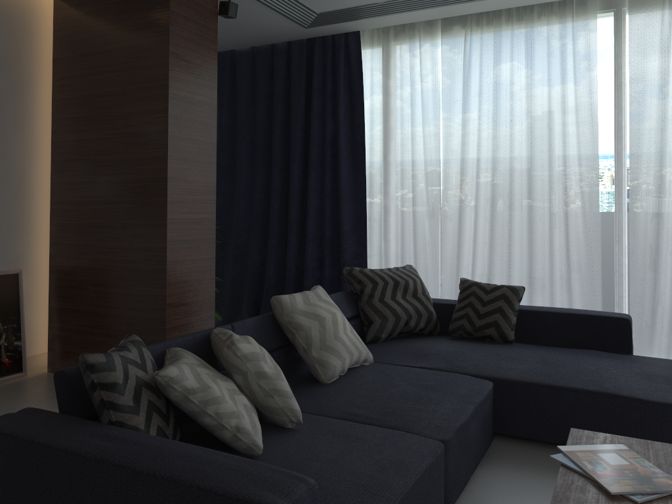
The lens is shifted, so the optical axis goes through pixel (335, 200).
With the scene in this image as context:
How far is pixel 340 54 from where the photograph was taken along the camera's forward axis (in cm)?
475

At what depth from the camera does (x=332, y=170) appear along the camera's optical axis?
15.8 ft

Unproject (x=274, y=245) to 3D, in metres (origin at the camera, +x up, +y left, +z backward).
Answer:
(-0.39, 0.53, -4.99)

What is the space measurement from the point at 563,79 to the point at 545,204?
876 mm

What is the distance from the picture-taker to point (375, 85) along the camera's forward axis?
4722 millimetres

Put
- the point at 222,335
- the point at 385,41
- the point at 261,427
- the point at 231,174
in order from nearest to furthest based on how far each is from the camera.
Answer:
the point at 261,427 → the point at 222,335 → the point at 385,41 → the point at 231,174

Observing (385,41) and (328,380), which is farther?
(385,41)

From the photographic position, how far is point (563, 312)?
11.3ft

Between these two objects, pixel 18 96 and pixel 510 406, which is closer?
pixel 510 406

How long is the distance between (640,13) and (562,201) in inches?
52.1

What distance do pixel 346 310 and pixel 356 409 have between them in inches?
45.0

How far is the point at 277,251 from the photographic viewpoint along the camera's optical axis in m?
5.01

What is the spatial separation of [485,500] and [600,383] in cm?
84

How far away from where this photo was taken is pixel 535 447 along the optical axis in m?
2.68

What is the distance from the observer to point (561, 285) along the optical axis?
4.07m

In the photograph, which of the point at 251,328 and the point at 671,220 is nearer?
the point at 251,328

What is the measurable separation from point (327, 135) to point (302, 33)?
0.86 meters

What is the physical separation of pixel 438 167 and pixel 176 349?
2869 mm

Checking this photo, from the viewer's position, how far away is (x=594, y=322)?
3349 mm

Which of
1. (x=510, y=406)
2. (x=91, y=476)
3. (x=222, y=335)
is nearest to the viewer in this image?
(x=91, y=476)

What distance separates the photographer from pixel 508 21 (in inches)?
168

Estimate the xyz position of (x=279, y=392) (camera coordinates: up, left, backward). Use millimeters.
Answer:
(-679, 198, -2043)

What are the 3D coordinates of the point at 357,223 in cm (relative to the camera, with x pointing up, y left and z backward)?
(-19, -18, -470)
